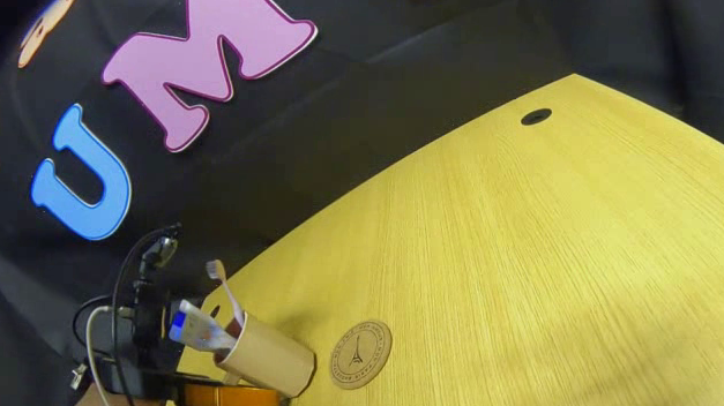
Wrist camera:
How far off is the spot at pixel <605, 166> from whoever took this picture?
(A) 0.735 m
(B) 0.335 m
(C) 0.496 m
(B) 0.335 m
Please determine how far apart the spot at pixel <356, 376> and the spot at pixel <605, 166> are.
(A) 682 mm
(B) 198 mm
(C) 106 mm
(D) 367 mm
(D) 367 mm
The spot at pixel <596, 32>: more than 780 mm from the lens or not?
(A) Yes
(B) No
(B) No
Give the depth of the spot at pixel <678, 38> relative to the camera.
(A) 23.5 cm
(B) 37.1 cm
(B) 37.1 cm
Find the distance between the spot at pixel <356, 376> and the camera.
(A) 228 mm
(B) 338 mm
(B) 338 mm
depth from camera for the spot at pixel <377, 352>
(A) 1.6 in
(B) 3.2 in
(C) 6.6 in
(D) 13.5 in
(D) 13.5 in
